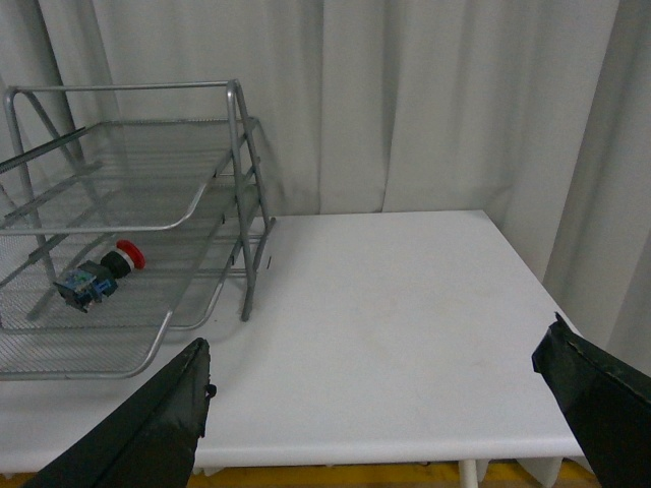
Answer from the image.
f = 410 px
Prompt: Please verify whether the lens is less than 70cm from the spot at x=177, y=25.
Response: Yep

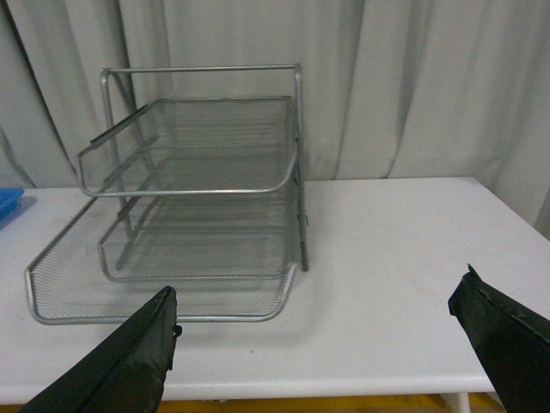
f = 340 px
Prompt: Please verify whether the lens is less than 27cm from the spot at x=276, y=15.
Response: Nope

